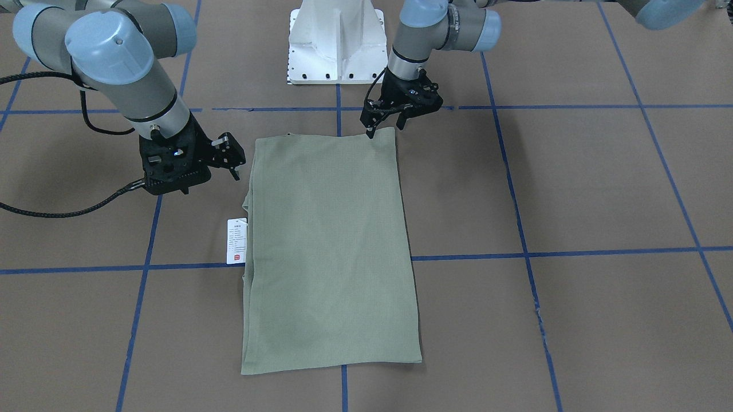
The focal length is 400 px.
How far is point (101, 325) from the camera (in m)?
0.758
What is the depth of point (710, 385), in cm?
75.7
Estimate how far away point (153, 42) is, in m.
0.565
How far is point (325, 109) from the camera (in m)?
1.002
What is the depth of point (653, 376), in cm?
76.0
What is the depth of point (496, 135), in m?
0.987
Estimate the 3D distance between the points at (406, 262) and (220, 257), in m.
0.386
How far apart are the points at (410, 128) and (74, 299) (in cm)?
80.6
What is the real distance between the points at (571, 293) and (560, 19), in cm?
83.7
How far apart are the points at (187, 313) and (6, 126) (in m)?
0.656
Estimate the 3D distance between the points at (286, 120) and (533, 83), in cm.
66.5
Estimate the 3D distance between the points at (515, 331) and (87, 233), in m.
0.910
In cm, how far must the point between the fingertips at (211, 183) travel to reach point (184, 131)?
17.8
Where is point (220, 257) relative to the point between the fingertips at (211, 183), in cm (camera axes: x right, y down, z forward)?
-2.4, 14.7, 10.8
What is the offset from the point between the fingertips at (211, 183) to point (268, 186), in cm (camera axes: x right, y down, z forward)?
5.8, -0.4, 17.5
